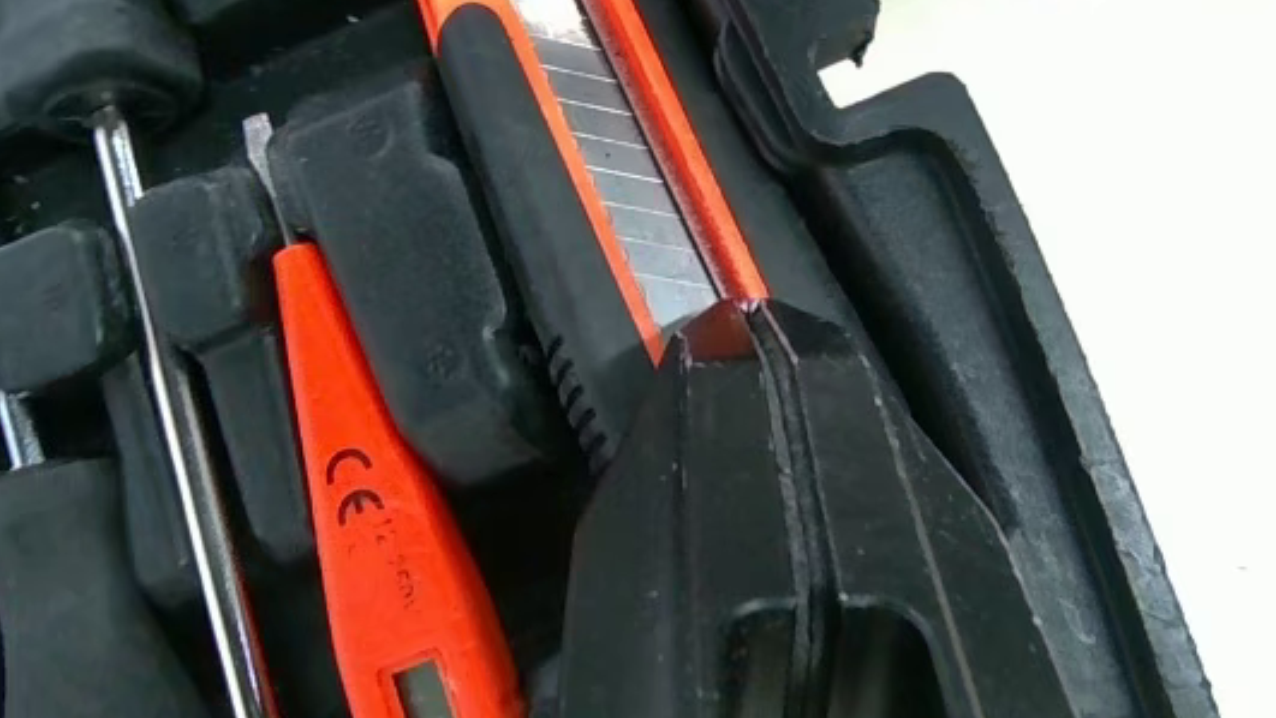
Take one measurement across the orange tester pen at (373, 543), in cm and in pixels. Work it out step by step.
True size ≈ 1.4 cm
Edges: (319, 558), (451, 522)
Size in the image = sqrt((451 - 319)^2 + (558 - 522)^2) = 137 px
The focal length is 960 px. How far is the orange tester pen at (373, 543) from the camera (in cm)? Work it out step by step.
Depth = focal length * true size / size in the image = 960 * 1.4 / 137 = 9.8 cm
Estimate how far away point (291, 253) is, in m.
0.11
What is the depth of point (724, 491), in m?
0.07
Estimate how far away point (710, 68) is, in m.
0.11
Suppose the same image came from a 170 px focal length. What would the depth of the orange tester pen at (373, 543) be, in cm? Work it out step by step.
Depth = focal length * true size / size in the image = 170 * 1.4 / 137 = 1.7 cm
